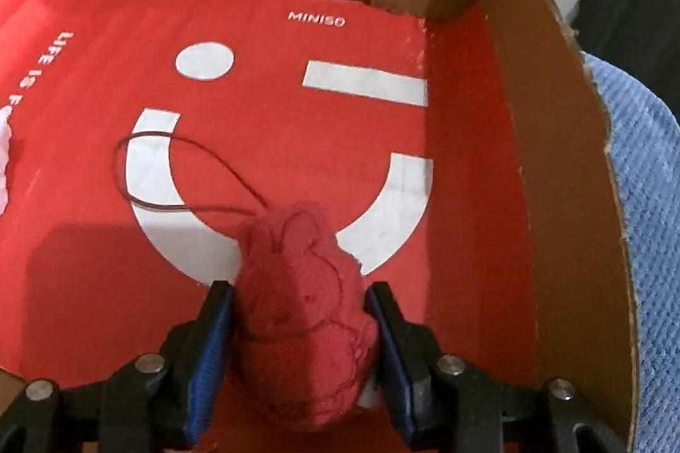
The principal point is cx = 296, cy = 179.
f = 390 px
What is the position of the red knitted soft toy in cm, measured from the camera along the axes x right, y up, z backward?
(0.0, -3.1, -9.5)

